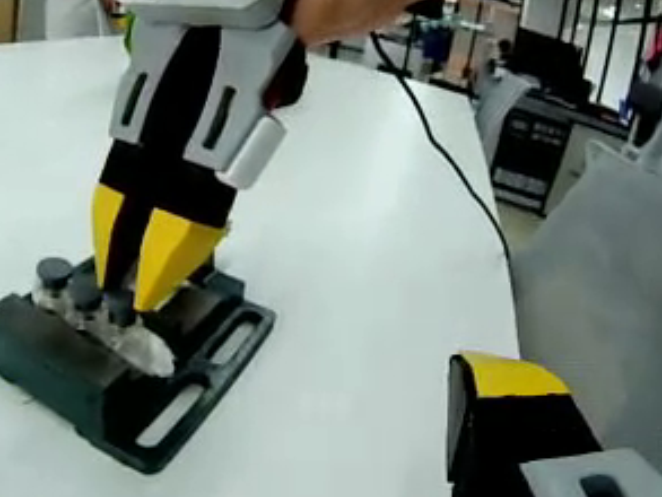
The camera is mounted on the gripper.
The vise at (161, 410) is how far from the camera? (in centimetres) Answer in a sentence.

The z-distance from the camera to the vise at (161, 410) is 23.1 centimetres.

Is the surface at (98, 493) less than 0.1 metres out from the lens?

No

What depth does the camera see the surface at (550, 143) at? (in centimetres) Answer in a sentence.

The surface at (550, 143) lies at roughly 282.7 centimetres from the camera.

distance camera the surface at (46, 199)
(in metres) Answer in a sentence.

Measured from the camera, the surface at (46, 199) is 0.374 metres away.

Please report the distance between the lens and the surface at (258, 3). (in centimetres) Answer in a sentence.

The surface at (258, 3) has a depth from the camera of 15.6 centimetres.

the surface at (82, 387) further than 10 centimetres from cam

Yes

